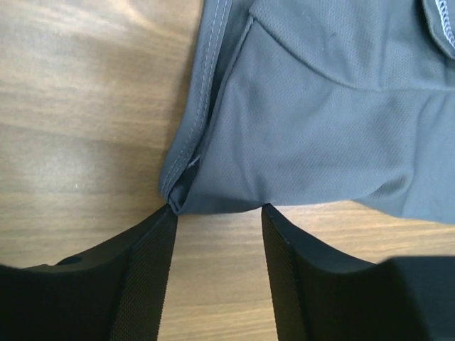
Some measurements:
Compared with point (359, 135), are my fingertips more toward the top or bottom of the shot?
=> bottom
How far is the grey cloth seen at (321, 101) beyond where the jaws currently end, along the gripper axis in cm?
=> 4.4
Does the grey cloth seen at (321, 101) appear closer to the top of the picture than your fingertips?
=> yes
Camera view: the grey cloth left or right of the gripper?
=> right
